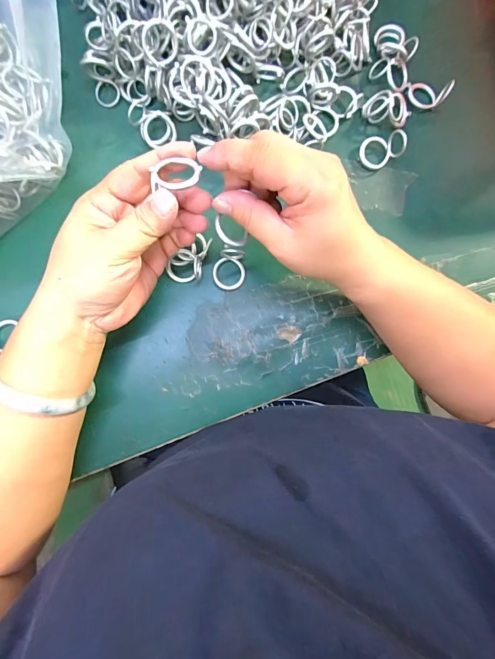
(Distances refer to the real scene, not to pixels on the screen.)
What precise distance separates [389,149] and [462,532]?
0.979 ft

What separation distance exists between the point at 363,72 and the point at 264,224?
0.731 feet

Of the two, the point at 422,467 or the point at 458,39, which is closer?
the point at 422,467

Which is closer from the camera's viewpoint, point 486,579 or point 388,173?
point 486,579

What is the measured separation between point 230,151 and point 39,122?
16.6cm

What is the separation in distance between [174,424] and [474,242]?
310mm

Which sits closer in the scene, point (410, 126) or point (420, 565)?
point (420, 565)

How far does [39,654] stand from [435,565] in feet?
0.530

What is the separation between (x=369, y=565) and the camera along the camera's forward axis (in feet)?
0.477

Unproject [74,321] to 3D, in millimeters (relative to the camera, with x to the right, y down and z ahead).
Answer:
(-108, -5, 214)

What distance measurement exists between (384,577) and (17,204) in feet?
1.125

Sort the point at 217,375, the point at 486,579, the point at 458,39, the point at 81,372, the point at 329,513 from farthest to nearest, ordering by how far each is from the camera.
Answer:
the point at 458,39 → the point at 217,375 → the point at 81,372 → the point at 329,513 → the point at 486,579

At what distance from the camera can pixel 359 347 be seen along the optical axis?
297 millimetres

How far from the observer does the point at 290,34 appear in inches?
11.52

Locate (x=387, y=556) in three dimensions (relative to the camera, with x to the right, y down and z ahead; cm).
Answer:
(6.0, 9.7, 14.7)

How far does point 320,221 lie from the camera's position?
19.7 cm

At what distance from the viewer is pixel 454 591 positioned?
134mm

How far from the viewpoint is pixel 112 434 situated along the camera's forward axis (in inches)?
10.89

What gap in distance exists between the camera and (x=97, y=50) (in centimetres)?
27.6

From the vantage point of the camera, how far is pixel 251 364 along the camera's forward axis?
29.0 centimetres

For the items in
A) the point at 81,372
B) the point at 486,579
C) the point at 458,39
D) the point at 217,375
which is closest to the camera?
the point at 486,579

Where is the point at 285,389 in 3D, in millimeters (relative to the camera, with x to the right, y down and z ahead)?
(32, 51, 292)

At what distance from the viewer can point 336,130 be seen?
30.7 centimetres
